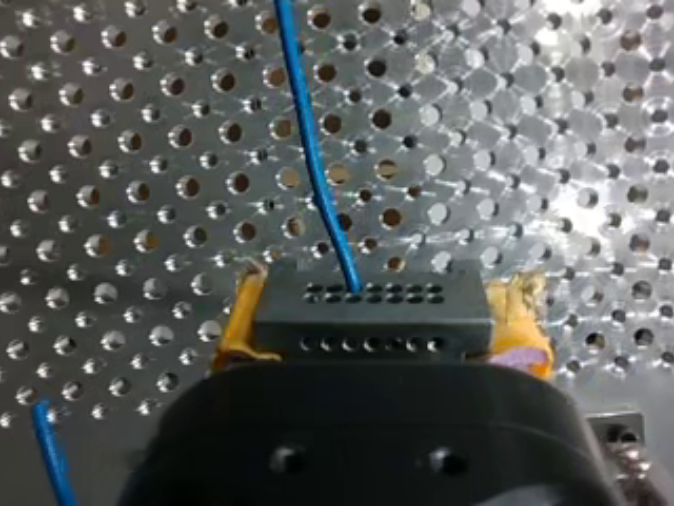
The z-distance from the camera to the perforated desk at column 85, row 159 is 0.260 m.
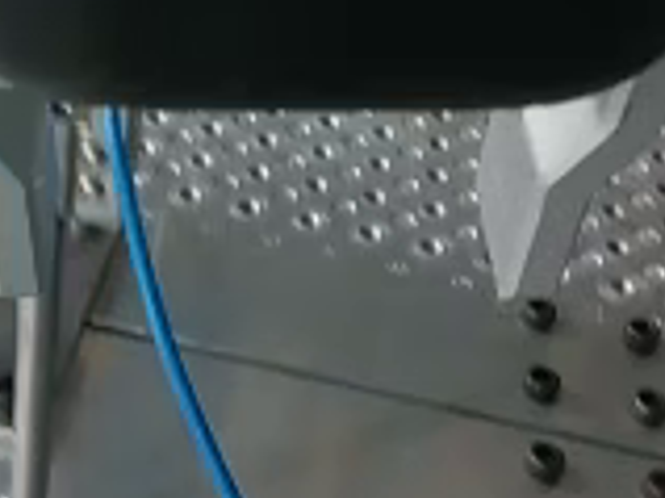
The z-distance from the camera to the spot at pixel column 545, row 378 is 0.377 m.
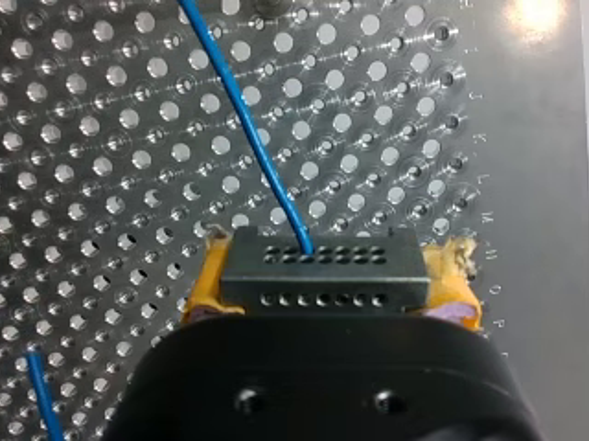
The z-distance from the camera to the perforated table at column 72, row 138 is 0.277 m.
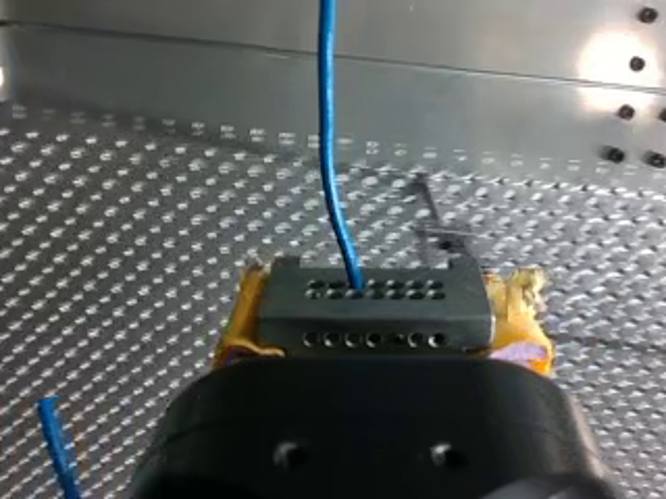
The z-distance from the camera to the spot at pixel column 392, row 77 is 0.413 m.
